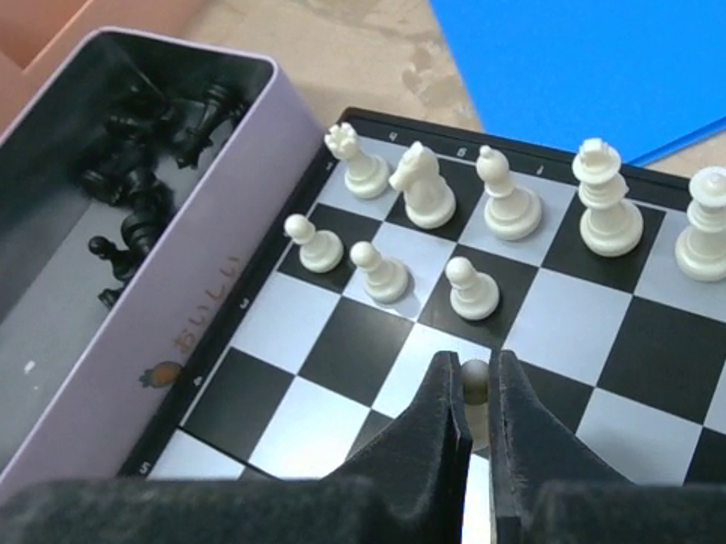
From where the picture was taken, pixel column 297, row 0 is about 36 centimeters away.
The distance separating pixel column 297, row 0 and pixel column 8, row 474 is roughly 26 centimeters.
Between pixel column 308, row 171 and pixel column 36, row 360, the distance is 14 centimeters.
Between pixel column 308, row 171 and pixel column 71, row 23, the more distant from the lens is pixel column 71, row 23.
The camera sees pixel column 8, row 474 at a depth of 21 centimeters.
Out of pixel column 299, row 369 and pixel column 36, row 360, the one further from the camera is pixel column 36, row 360.
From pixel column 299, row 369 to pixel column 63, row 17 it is 24 centimeters.
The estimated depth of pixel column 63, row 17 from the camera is 36 centimeters.
